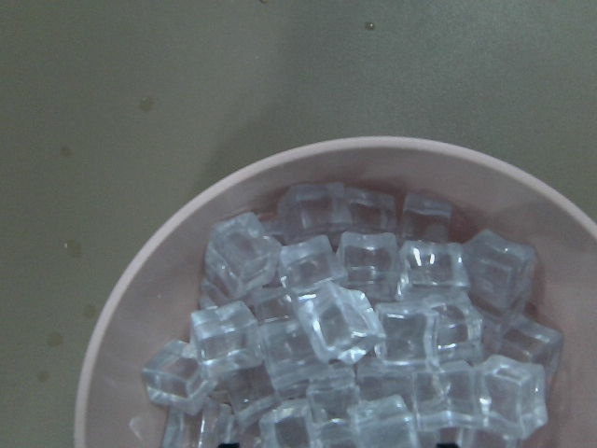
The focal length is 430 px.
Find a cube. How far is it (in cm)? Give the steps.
Position in the image: (337, 316)
Edge pixels: (322, 286), (358, 360)
Span in the image = sqrt((358 - 322)^2 + (360 - 286)^2) = 82 px
Actual span ≈ 3.2 cm
Distance from the camera = focal length * actual span / span in the image = 430 * 3.2 / 82 = 16.8 cm
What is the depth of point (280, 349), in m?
0.17
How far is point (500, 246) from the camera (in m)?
0.18
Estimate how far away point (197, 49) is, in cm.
23.8
